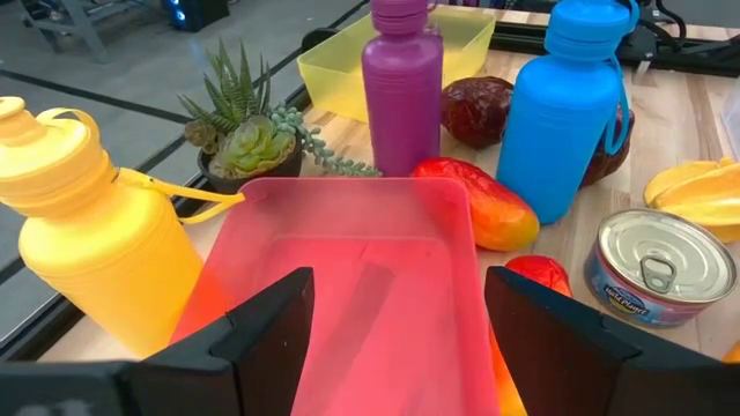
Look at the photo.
1. In an image editor, if I drag the yellow bottle near (104, 243) horizontally until it overlaps the gripper, which direction, left or right, do I drag?
right
2. To back away from the yellow bottle near (104, 243), should the gripper move toward the right or left side of the image?
right
